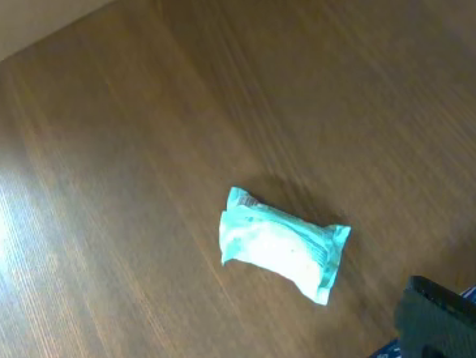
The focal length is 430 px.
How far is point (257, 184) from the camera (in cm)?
44.8
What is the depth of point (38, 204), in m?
0.47
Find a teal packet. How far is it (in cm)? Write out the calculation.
Pixel: (271, 241)
Edge pixels: (220, 225), (337, 266)
Span in pixels = √((337 − 220)² + (266 − 225)²) = 124 px
True span ≈ 11.2 cm
Depth = focal length × true span ÷ span in pixels = 430 × 11.2 ÷ 124 = 38.8 cm
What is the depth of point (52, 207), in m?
0.47
